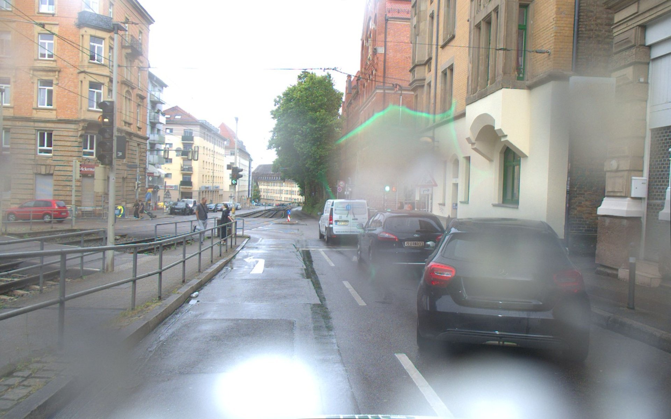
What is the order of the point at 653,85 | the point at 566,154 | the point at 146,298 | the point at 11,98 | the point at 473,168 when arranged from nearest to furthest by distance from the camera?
the point at 146,298, the point at 653,85, the point at 566,154, the point at 473,168, the point at 11,98

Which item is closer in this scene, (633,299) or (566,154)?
(633,299)

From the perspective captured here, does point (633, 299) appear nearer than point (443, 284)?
No

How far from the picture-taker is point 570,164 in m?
15.1

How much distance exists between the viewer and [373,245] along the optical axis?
12.4 m

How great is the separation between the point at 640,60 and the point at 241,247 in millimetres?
14582

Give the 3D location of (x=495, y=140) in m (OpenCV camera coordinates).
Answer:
(5.26, -2.14, 19.16)

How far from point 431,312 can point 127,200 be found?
5322 centimetres

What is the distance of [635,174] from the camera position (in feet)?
36.6

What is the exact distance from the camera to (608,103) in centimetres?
1139

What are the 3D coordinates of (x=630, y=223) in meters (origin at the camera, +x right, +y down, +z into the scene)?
(5.72, 0.34, 11.13)

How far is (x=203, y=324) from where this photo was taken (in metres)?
7.28

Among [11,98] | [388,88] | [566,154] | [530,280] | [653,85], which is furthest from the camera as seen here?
[388,88]

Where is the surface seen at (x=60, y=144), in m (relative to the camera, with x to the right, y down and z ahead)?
(-22.58, -4.76, 45.45)

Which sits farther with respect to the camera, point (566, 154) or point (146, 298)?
point (566, 154)

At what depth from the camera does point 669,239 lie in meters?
10.0

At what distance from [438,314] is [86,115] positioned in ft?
149

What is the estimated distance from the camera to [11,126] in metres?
45.1

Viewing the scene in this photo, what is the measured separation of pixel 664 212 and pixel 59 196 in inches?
1789

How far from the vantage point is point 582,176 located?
15.1 m

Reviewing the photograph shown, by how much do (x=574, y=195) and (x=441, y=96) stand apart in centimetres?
1262

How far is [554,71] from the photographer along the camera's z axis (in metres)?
14.8

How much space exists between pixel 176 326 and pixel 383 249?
5.71 meters
